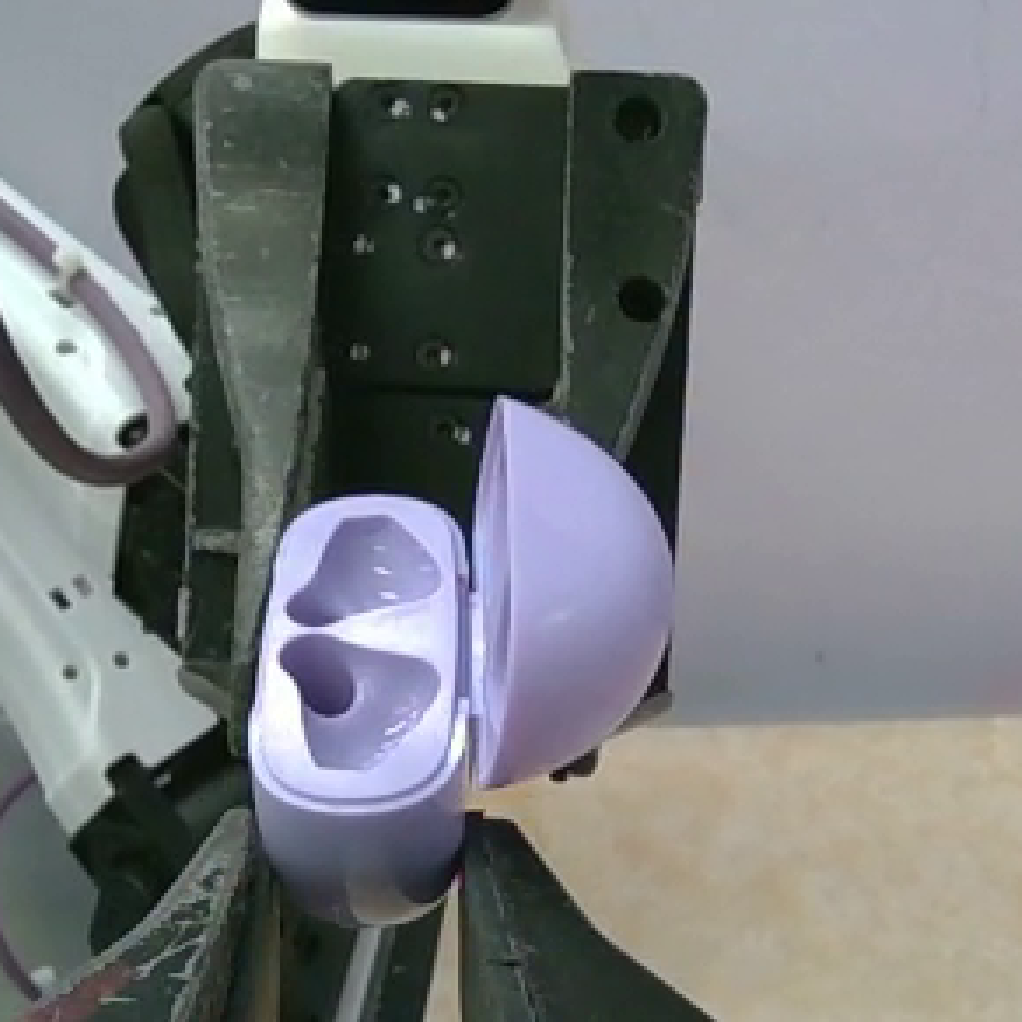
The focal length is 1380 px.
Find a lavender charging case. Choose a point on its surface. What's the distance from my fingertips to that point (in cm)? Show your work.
Where the fingertips would meet: pixel (388, 841), depth ≈ 14.9 cm
Lavender charging case: pixel (435, 677), depth ≈ 13.1 cm
Forward = object depth − fingertip depth = 13.1 − 14.9 = -1.8 cm
Right of the fingertips ≈ 0.5 cm
Down from the fingertips ≈ -1.8 cm
Distance = √(forward² + right² + down²) = √((-1.8)² + 0.5² + (-1.8)²) = 2.6 cm
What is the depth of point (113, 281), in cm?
39.7
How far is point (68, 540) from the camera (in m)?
0.473
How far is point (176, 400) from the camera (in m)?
0.370
